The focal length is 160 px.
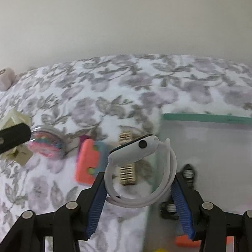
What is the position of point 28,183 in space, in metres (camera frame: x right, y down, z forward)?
(-0.199, 0.110, 0.253)

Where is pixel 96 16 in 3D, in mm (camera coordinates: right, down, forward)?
(-89, -318, 363)

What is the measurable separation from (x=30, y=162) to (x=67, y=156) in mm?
103

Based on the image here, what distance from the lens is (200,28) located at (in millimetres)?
310

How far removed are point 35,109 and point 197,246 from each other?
0.462 meters

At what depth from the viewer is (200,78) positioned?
29.8 cm

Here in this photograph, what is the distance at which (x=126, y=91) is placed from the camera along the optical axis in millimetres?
322

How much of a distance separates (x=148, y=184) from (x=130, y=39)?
15.12 inches

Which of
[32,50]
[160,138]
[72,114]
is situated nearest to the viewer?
[160,138]

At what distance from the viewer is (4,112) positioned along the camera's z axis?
1.460 feet

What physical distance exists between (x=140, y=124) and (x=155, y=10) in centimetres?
30.0

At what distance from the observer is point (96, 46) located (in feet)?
1.467

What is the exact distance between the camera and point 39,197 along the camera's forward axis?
230mm

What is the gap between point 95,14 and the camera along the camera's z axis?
35.8 centimetres

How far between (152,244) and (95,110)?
0.844 feet

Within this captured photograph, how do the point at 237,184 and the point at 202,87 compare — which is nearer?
the point at 237,184

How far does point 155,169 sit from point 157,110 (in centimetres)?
10.8

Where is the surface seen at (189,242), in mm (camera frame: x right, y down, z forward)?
(69, 129, 127)

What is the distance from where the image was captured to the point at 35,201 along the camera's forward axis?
227mm

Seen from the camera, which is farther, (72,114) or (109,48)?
(109,48)

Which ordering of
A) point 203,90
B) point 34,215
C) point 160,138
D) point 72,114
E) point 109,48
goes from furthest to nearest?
point 109,48
point 72,114
point 203,90
point 160,138
point 34,215

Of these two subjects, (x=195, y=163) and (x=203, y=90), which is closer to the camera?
(x=195, y=163)

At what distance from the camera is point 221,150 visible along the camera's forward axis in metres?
0.200
